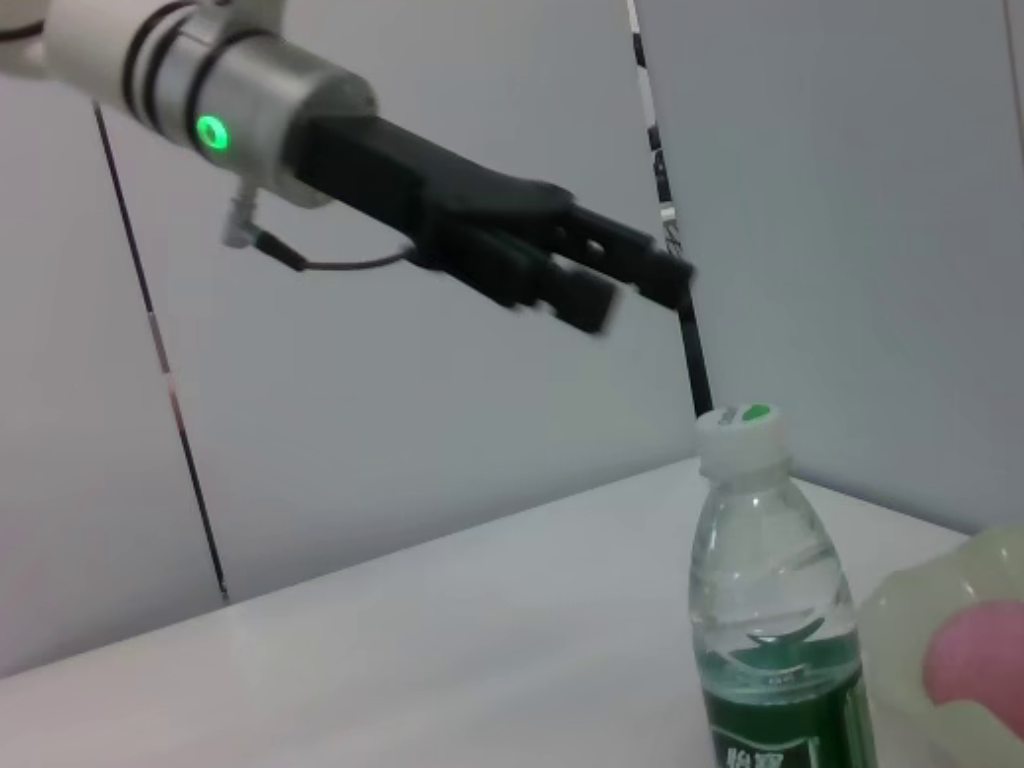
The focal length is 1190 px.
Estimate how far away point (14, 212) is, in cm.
80.9
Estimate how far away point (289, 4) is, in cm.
86.3
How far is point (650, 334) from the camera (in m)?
1.003
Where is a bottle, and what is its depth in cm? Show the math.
Position in the image: (770, 595)
Opposite edges: (694, 632), (854, 607)
Span in pixels = √((854 − 694)² + (632 − 607)²) = 162 px
True span ≈ 5.7 cm
Distance from the camera = focal length × true span ÷ span in pixels = 1190 × 5.7 ÷ 162 = 41.9 cm
